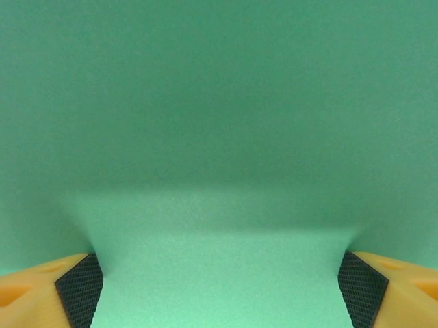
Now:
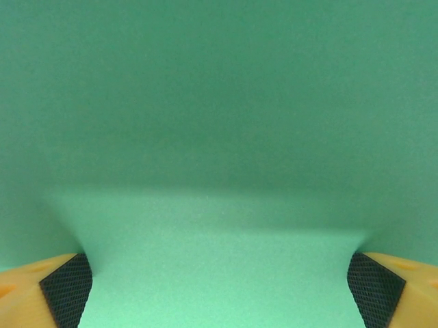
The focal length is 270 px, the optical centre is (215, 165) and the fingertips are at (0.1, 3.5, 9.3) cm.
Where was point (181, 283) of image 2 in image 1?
[185, 289]
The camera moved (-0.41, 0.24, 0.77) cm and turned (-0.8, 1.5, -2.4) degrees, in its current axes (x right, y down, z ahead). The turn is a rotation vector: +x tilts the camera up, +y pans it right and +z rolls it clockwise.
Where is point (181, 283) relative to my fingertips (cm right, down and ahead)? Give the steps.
Same point in image 1: (185, 289)
Lens distortion: small
Corrected for the turn = (185, 289) rotated by (0.8, -1.5, 2.4) degrees = (173, 283)
Disparity in x = 173 - 181 = -8 px, too small to triangulate
Depth by eye ≈ 9.6 cm
Right of the camera = (x - centre x) × depth / focal length = (181 - 215) × 9.6 / 270 = -1.2 cm
Down from the camera = (y - centre y) × depth / focal length = (283 - 165) × 9.6 / 270 = 4.2 cm
From the fingertips = (right, down, depth) - fingertips = (-1.2, 4.2, 9.6) - (0.1, 3.5, 9.3) = (-1.3, 0.7, 0.3) cm
Would closing now pinch that exact spot? yes
